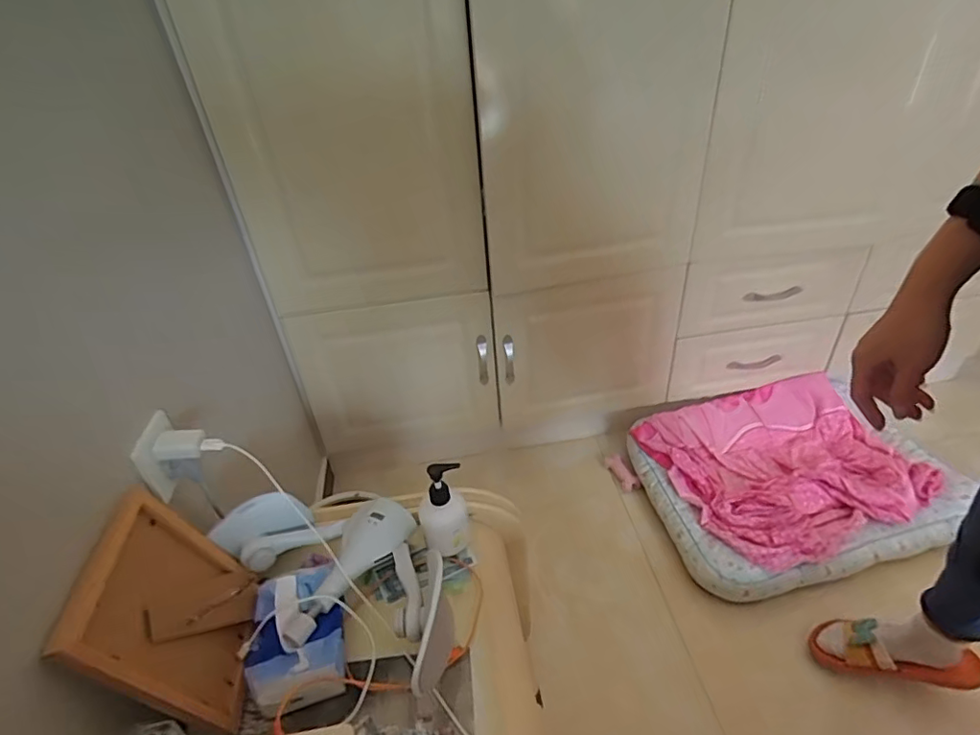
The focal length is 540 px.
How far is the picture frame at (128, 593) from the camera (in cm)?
60.1
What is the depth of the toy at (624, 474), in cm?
149.2
